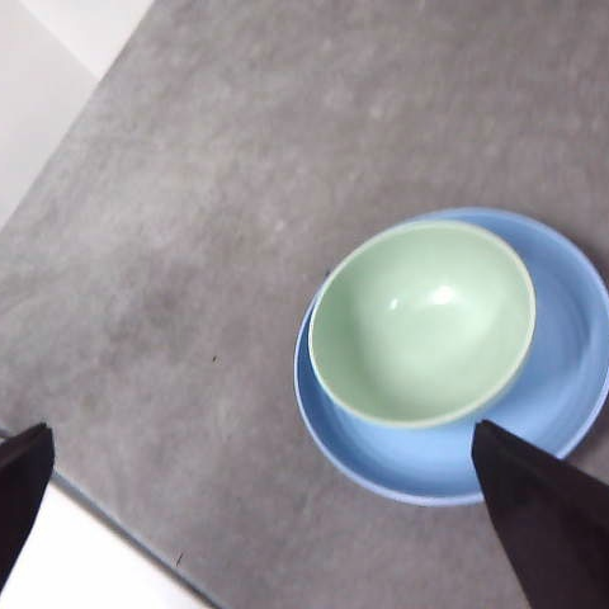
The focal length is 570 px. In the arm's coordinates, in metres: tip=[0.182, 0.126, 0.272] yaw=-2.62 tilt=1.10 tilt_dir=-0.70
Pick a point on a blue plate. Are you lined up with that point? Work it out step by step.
Blue plate: pixel (411, 466)
Spot straight below the gripper: (536, 602)
Error right in the picture ≈ -0.050 m
Error up in the picture ≈ 0.077 m
Picture right, in the arm's axes = (cos(yaw), sin(yaw)) = (cos(-2.62), sin(-2.62)) = (-0.867, -0.498)
Picture up, in the arm's axes = (-sin(yaw), cos(yaw)) = (0.498, -0.867)
Move = error right × picture right + error up × picture up = -0.050 × (-0.867, -0.498) + 0.077 × (0.498, -0.867) = (0.082, -0.042) m
Goal = tip + move = (0.182, 0.126) + (0.082, -0.042) = (0.264, 0.084) m
Length of the move = √(0.082² + (-0.042)²) = 0.092 m
Lined up (within 0.02 m)? 0.092 ≥ 0.02, so no
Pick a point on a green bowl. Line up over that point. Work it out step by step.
Green bowl: pixel (423, 324)
Spot straight below the gripper: (536, 602)
Error right in the picture ≈ -0.027 m
Error up in the picture ≈ 0.174 m
Picture right, in the arm's axes = (cos(yaw), sin(yaw)) = (cos(-2.62), sin(-2.62)) = (-0.867, -0.498)
Picture up, in the arm's axes = (-sin(yaw), cos(yaw)) = (0.498, -0.867)
Move = error right × picture right + error up × picture up = -0.027 × (-0.867, -0.498) + 0.174 × (0.498, -0.867) = (0.110, -0.137) m
Goal = tip + move = (0.182, 0.126) + (0.110, -0.137) = (0.292, -0.011) m
Length of the move = √(0.110² + (-0.137)²) = 0.176 m
Already lined up (within 0.02 m)? 0.176 ≥ 0.02, so no
